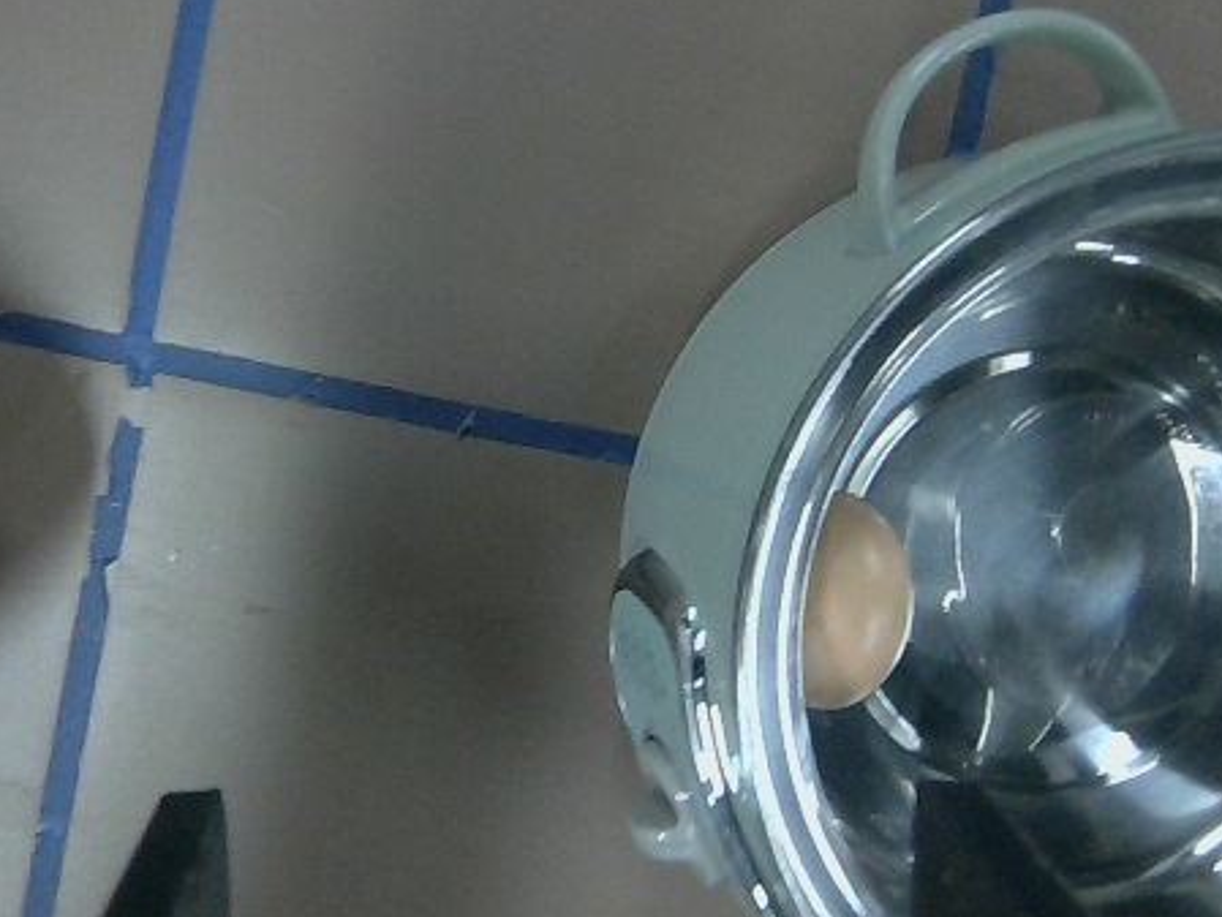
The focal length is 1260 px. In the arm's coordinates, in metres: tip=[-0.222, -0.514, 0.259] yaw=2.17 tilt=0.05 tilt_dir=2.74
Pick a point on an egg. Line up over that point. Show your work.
Egg: pixel (858, 578)
Spot straight below the gripper: (469, 491)
Error right in the picture ~ 0.101 m
Error up in the picture ~ -0.011 m
Picture right, in the arm's axes = (cos(yaw), sin(yaw)) = (cos(2.17), sin(2.17)) = (-0.564, 0.826)
Picture up, in the arm's axes = (-sin(yaw), cos(yaw)) = (-0.826, -0.564)
Move = error right * picture right + error up * picture up = 0.101 * (-0.564, 0.826) + (-0.011) * (-0.826, -0.564) = (-0.048, 0.090) m
New position = tip + move = (-0.222, -0.514) + (-0.048, 0.090) = (-0.270, -0.424) m
Distance to move = sqrt((-0.048)**2 + 0.090**2) = 0.102 m
Lined up before moving (within 0.02 m)? 0.102 >= 0.02, so no
